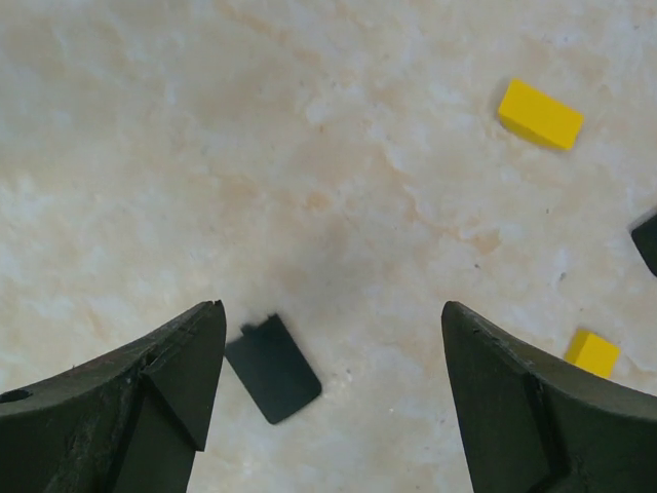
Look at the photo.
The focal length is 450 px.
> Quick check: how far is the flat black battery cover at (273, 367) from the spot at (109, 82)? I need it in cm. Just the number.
19
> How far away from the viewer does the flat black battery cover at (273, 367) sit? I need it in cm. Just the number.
26
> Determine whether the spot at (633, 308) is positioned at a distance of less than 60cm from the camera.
yes
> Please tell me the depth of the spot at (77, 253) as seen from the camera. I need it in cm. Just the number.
26
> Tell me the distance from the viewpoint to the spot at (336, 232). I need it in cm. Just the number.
27
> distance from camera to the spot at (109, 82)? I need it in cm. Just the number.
26
